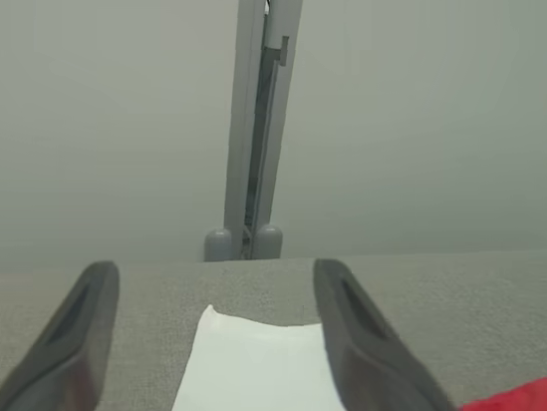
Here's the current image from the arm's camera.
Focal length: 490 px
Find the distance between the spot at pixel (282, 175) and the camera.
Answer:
69.6 centimeters
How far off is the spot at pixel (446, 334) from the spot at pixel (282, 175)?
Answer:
38.2 centimeters
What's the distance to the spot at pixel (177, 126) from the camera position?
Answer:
61.1 centimeters
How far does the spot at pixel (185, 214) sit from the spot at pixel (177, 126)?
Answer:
13.1 centimeters
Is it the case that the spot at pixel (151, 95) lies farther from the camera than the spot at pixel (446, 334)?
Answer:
yes
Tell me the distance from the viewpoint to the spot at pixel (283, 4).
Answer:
58.0 centimeters
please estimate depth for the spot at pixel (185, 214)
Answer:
67.8 centimeters
